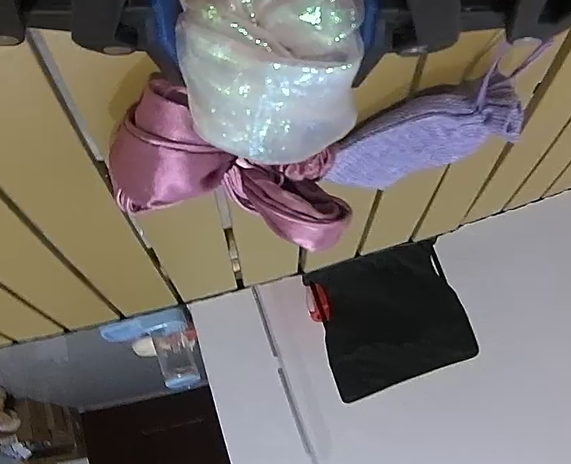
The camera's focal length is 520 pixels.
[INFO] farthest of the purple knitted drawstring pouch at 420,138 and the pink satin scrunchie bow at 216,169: purple knitted drawstring pouch
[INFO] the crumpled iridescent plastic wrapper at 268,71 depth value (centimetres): 10.5
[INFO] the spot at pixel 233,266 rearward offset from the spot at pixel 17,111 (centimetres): 25.3
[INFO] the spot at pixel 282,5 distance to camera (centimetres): 9.9
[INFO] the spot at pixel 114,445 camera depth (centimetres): 361.9
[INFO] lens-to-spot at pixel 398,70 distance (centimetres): 26.7
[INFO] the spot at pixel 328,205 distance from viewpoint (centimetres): 25.0
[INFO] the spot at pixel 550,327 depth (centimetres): 171.1
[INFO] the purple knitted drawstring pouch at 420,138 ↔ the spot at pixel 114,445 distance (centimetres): 397.9
